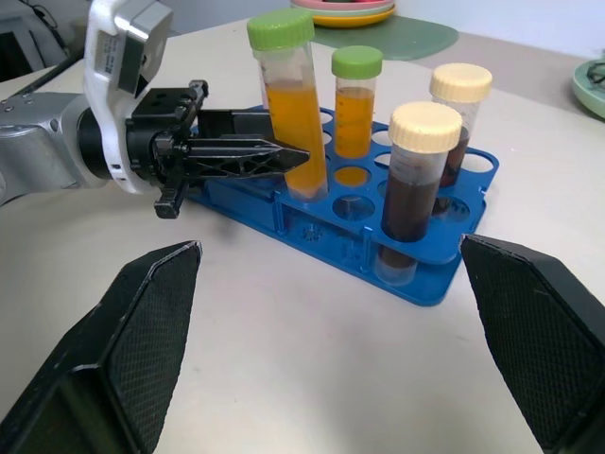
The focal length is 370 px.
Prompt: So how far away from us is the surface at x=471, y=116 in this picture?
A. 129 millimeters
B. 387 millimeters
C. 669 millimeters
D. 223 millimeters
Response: D. 223 millimeters

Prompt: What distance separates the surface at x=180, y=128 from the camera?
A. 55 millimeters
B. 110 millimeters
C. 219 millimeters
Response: C. 219 millimeters

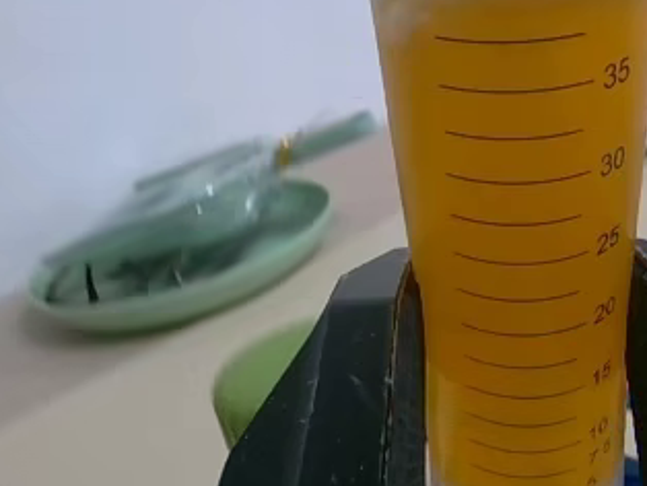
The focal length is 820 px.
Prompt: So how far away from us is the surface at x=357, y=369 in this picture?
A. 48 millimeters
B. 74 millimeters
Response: B. 74 millimeters

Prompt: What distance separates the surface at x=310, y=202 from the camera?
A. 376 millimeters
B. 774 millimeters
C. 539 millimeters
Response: C. 539 millimeters

